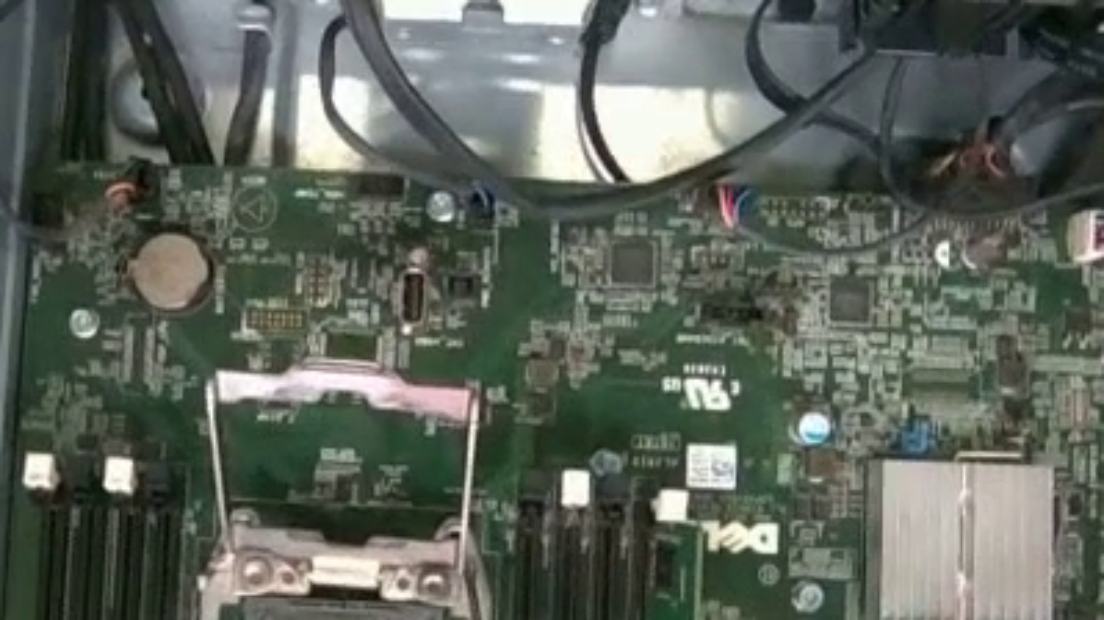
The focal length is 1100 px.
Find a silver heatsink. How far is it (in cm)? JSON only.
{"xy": [967, 543], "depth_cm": 27.6}
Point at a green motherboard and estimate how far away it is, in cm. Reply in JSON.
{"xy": [715, 308], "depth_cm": 28.6}
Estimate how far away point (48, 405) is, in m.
0.29
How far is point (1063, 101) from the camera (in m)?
0.28
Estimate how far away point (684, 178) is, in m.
0.28
